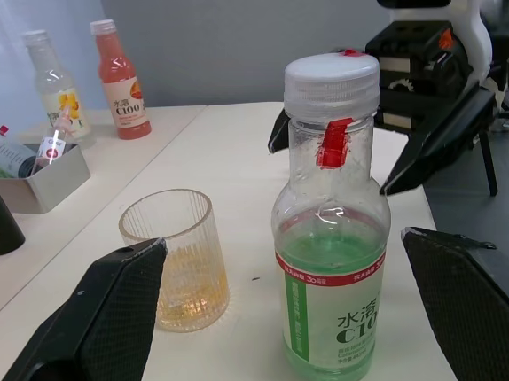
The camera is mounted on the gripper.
[request] check: width of the juice bottle at column 117, row 74 < 0.075 m?
[reply] Yes.
[request] What depth does the camera see the juice bottle at column 117, row 74 at (m)?
[reply] Around 0.594 m.
